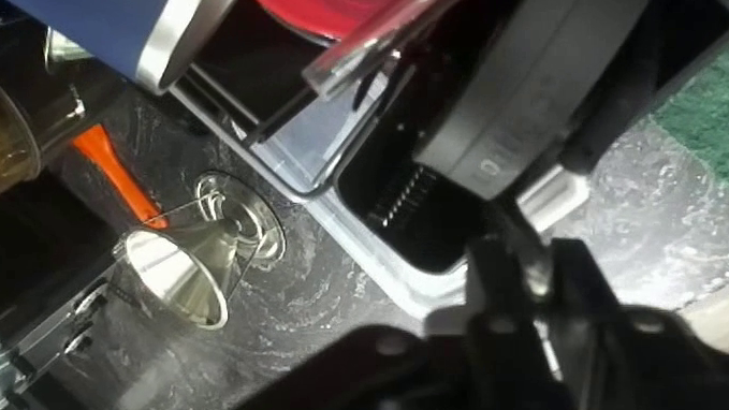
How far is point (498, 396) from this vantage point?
0.100m

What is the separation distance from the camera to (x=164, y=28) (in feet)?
0.894

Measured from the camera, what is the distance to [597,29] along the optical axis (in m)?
0.170

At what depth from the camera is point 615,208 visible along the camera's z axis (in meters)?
0.443

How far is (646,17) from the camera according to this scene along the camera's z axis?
194 millimetres

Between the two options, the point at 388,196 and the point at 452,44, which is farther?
the point at 388,196

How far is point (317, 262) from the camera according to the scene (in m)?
0.701

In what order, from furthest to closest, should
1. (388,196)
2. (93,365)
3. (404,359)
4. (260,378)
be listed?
1. (93,365)
2. (260,378)
3. (388,196)
4. (404,359)

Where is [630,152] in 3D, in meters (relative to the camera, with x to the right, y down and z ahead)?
(0.142, -0.028, 0.416)

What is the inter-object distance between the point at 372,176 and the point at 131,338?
2.878 feet

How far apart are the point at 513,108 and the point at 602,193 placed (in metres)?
0.286

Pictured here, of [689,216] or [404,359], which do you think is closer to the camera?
[404,359]

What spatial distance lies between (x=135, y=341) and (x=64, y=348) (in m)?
0.110

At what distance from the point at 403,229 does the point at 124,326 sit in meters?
0.861

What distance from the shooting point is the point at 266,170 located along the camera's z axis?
1.105ft

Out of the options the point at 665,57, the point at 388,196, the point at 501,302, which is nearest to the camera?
the point at 501,302

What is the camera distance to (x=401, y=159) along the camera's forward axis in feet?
0.992

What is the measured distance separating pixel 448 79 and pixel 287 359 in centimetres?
68.5

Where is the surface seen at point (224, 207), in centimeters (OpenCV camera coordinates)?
(-12.9, 0.2, 73.7)

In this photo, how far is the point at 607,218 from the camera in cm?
45.1

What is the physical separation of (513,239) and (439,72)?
54 mm

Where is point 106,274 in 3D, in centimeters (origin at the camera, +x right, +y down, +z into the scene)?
(-30.2, 8.1, 94.0)
